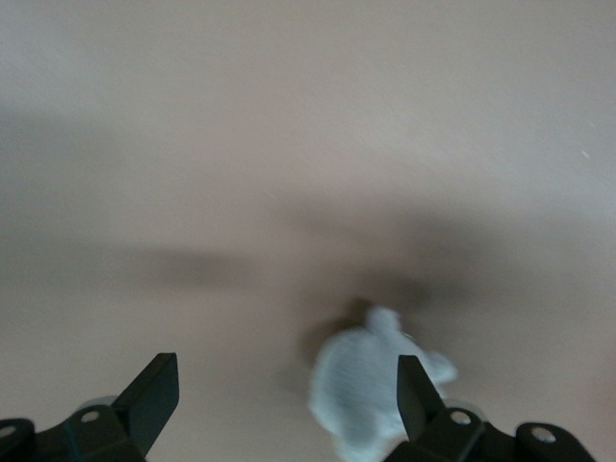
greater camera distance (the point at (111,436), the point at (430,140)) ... the point at (430,140)
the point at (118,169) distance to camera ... 9.7 in
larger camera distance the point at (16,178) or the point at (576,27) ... the point at (576,27)
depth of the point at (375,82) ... 10.4 in
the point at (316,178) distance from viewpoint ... 10.8 in
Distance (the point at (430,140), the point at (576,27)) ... 5.5 in
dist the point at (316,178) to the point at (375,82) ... 3.2 in
